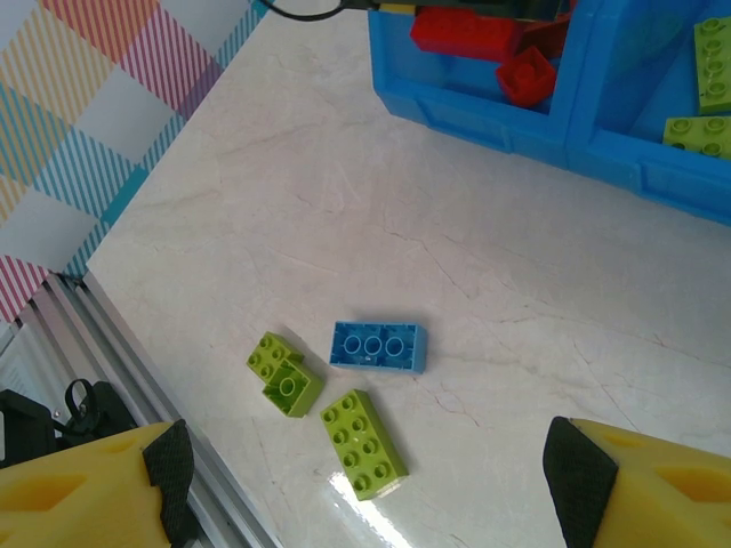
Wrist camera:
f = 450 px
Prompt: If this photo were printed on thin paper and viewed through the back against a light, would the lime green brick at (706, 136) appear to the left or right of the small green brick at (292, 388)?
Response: left

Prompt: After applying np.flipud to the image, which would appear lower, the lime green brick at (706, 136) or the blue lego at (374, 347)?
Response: the lime green brick

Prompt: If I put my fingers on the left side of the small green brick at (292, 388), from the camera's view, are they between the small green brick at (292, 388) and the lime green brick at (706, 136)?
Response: no

